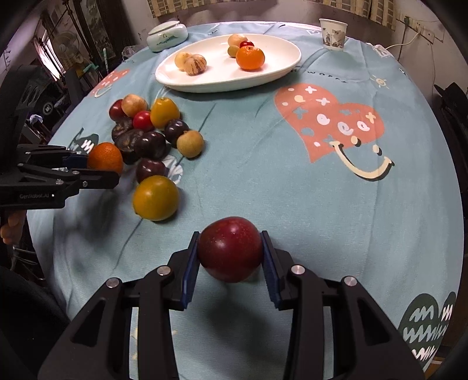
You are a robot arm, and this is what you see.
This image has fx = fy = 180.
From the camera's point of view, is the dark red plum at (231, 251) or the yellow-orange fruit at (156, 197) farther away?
yellow-orange fruit
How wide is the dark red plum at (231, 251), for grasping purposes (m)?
0.038
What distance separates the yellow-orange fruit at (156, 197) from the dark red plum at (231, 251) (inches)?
3.0
